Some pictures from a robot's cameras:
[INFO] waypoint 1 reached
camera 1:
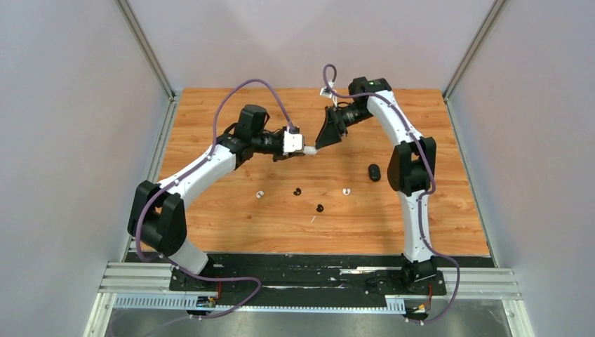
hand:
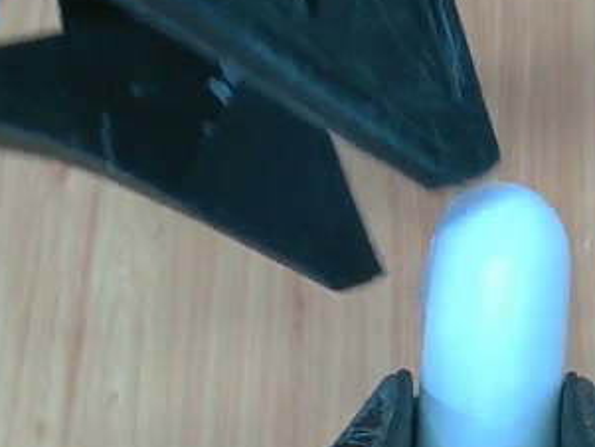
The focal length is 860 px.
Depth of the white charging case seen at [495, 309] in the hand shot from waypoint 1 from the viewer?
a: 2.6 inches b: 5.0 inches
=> b
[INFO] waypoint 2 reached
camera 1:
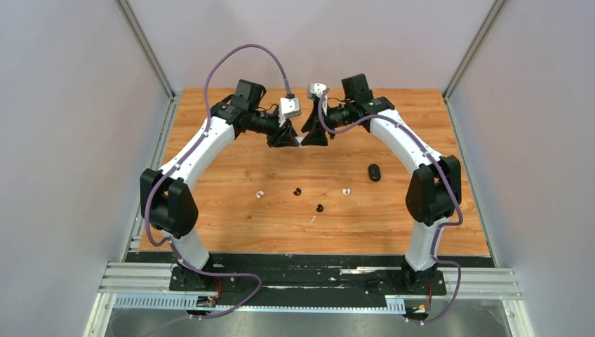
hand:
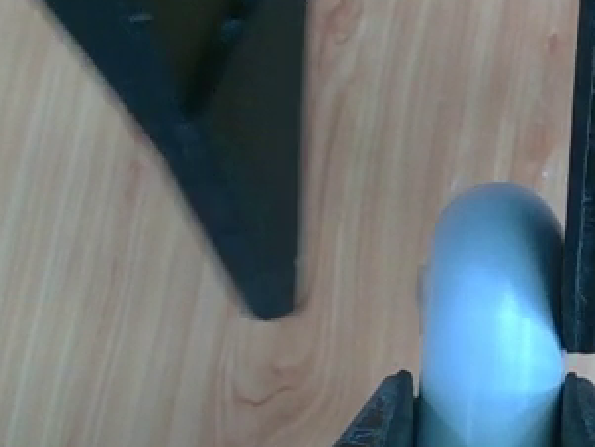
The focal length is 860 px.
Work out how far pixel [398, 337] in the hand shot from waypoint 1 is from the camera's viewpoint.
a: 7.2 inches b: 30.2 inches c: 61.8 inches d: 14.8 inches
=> d
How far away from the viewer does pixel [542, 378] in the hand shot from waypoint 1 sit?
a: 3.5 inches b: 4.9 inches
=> b
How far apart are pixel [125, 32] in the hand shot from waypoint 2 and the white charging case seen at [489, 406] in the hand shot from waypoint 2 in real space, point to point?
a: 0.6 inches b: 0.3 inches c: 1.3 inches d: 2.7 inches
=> d
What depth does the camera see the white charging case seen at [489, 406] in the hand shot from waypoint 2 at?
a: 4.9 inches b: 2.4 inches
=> a
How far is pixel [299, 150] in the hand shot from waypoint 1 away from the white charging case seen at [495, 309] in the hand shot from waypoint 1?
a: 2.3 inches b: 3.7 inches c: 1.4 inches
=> b
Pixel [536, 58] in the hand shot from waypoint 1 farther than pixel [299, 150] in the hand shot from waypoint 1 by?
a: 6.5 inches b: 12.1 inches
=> a
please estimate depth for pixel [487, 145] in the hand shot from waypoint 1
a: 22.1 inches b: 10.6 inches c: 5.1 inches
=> c
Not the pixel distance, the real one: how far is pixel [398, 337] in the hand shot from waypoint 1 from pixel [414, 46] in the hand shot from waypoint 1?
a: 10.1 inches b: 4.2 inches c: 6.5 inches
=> a
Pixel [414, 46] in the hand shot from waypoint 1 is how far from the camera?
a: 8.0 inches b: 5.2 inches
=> b
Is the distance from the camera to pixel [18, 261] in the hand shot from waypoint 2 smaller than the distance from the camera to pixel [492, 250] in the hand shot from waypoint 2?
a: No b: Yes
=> a
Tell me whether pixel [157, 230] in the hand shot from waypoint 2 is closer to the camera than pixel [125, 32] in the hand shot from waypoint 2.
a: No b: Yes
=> a
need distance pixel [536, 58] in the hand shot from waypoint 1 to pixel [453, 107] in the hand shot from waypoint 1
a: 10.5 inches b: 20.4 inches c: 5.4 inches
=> a
